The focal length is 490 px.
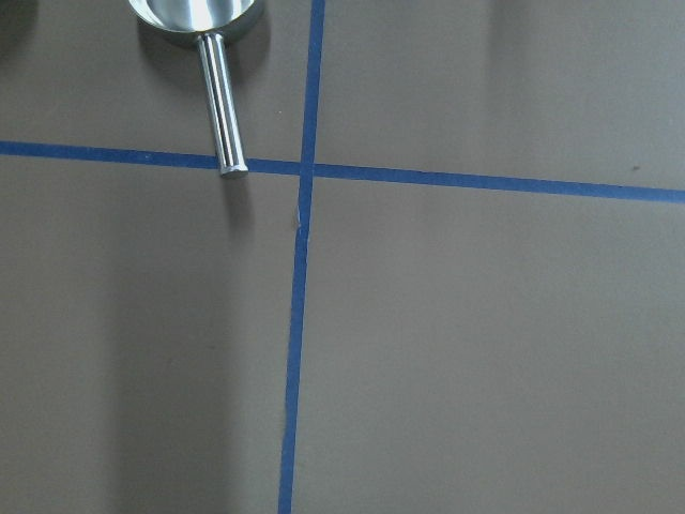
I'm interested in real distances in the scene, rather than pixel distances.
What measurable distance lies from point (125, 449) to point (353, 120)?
29.9cm

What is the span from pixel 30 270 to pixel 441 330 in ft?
1.013

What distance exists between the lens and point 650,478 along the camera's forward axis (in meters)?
0.392

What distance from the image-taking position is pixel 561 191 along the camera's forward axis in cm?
38.6

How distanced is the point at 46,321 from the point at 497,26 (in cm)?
40.6

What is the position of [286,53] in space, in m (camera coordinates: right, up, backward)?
(-0.043, 0.152, -0.372)

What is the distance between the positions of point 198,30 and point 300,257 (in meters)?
0.168

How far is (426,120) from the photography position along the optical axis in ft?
1.243

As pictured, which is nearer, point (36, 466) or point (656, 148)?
point (36, 466)

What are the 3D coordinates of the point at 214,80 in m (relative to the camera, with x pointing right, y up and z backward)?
(-0.083, 0.112, -0.319)

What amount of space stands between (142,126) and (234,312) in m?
0.153

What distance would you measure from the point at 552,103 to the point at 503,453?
0.275m

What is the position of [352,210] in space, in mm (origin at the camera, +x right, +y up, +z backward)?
(7, 34, -376)

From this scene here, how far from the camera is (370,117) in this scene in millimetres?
376

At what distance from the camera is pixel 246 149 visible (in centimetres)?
37.1

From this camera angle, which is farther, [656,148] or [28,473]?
[656,148]

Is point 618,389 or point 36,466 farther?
point 618,389

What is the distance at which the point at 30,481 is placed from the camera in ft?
1.190

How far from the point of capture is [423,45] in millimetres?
378

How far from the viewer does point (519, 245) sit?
38.4 cm

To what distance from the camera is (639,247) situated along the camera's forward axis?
1.279 feet
